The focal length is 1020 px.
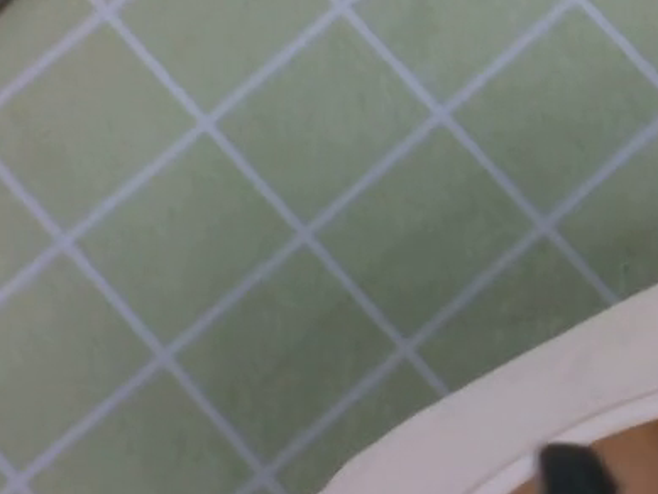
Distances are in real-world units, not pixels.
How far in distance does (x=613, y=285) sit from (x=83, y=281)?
151 mm

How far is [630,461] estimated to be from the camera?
27.7 centimetres

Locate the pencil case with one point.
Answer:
(548, 386)

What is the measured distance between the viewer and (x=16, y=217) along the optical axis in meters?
0.304

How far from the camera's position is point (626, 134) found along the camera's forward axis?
290 mm

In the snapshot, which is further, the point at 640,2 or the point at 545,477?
the point at 640,2

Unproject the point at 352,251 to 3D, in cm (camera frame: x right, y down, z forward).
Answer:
(0.7, 0.1, 29.3)

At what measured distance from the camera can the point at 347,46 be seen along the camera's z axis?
0.302 m

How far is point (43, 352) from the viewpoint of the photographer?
298 mm

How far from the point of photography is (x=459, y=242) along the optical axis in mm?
290

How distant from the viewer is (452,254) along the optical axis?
0.952 feet

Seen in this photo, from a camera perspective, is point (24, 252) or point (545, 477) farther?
point (24, 252)

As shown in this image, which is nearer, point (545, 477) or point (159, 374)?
point (545, 477)

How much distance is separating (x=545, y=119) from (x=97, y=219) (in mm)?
133

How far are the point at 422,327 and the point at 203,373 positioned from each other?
63mm

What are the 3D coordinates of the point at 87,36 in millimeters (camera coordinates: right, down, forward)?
(-71, -62, 310)

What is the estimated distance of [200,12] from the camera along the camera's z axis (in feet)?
1.008
